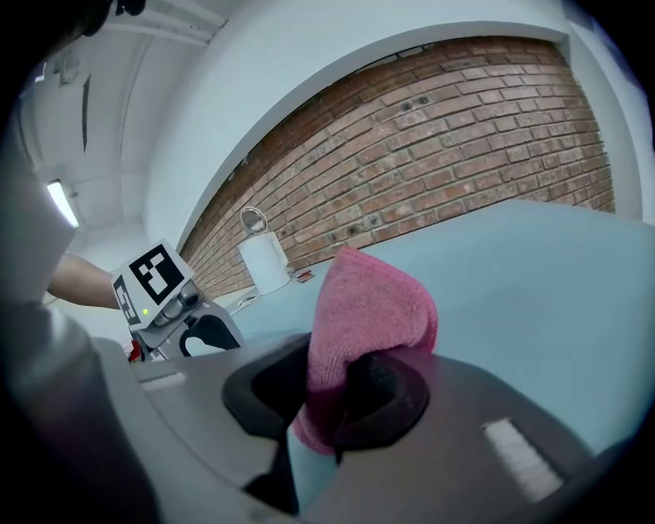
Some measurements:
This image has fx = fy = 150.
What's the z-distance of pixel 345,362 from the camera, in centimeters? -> roughly 7.3 centimeters
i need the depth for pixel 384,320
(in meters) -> roughly 0.083 meters
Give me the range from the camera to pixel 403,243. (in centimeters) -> roughly 43.9 centimeters
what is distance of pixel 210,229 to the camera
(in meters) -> roughly 1.034 meters
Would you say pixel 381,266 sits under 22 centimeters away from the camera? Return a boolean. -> true
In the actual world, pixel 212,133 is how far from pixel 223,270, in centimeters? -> roughly 97.1 centimeters
